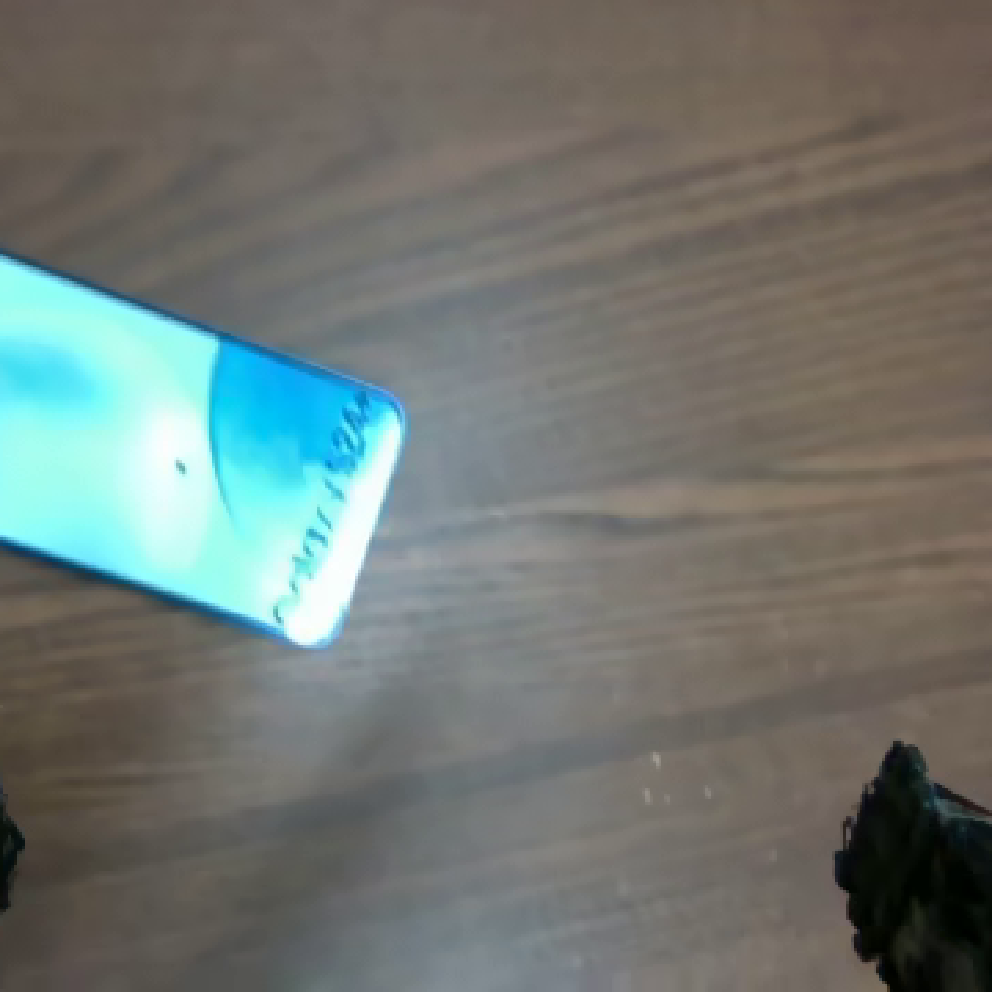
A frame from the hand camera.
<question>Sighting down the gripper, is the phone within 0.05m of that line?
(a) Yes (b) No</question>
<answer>(b)</answer>
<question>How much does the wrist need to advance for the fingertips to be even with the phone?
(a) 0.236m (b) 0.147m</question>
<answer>(b)</answer>
